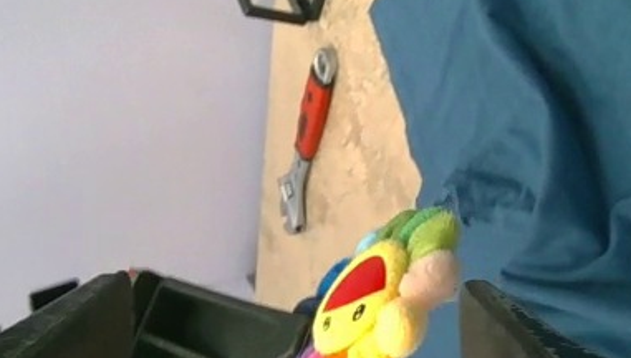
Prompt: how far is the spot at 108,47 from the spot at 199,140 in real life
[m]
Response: ~0.179 meters

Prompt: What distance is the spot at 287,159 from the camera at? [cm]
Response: ~84.8 centimeters

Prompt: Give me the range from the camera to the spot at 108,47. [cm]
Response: ~80.0 centimeters

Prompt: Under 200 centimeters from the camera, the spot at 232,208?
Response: Yes

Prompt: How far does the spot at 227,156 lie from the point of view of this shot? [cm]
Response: ~96.1 centimeters

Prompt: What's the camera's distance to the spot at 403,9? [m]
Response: ~0.550 meters

